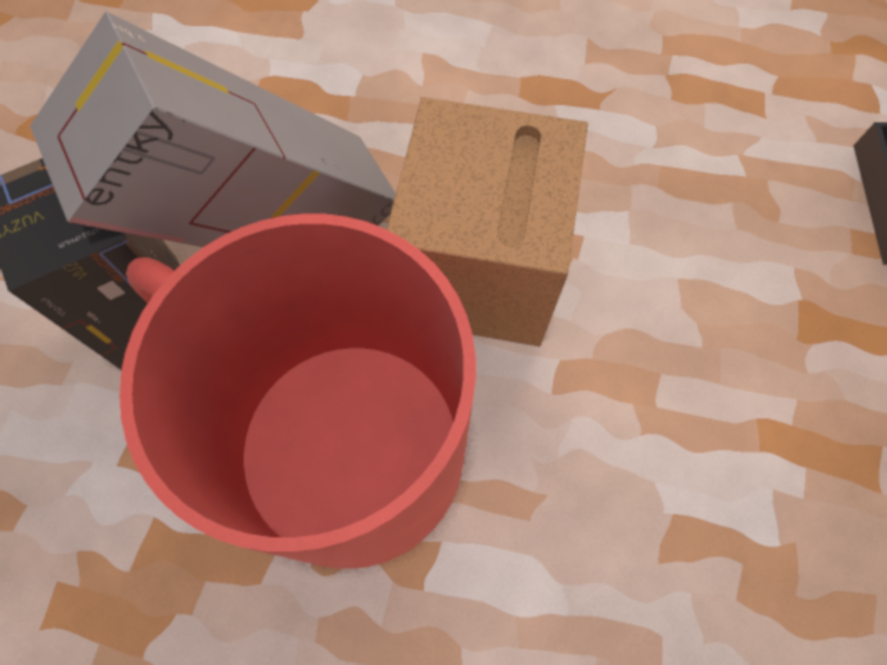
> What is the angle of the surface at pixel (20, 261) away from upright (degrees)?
90
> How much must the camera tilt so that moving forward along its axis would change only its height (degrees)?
22
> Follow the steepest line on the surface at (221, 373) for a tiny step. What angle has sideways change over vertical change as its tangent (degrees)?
0
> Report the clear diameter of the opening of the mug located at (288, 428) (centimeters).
8.6
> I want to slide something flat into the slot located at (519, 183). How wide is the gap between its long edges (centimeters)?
1.0
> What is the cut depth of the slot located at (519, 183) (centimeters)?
0.6
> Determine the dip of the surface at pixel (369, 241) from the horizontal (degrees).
89
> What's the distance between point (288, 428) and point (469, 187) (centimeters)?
12.1
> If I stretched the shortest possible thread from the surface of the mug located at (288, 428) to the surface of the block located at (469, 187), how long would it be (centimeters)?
1.5
